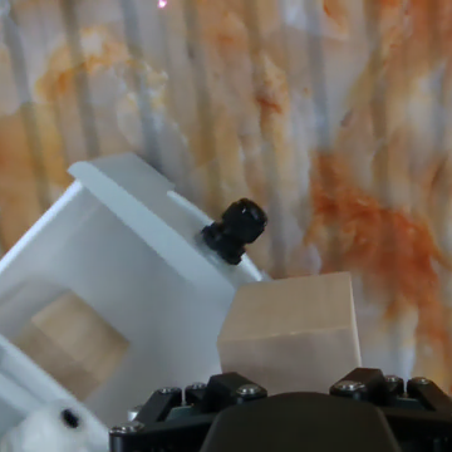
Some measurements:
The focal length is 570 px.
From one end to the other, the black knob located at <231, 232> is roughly thirty-six millimetres.
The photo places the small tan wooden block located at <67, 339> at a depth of three hundred sixty-five millimetres.
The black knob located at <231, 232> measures twenty-three millimetres across.
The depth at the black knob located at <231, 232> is three hundred twenty-nine millimetres.
